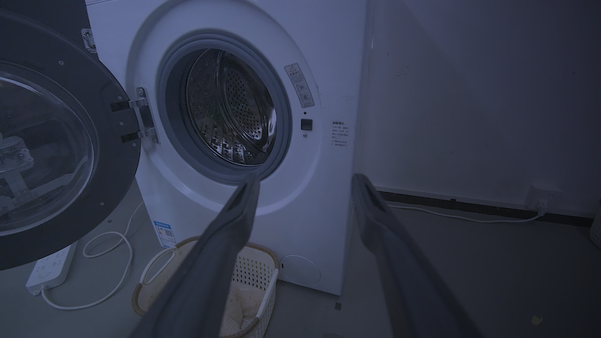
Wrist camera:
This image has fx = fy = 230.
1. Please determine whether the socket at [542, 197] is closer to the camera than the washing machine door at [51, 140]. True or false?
False.
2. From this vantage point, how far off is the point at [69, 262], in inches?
28.7
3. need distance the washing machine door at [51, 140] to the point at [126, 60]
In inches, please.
8.7
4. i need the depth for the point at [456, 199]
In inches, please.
36.0
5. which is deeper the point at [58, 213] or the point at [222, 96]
point at [222, 96]
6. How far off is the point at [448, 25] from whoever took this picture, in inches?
27.8
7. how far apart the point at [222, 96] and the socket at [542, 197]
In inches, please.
46.8
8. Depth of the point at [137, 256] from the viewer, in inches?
30.0
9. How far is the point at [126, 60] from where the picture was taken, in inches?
19.6
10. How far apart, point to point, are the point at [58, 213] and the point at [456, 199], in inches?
48.1
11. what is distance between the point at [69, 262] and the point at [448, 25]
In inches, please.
57.3
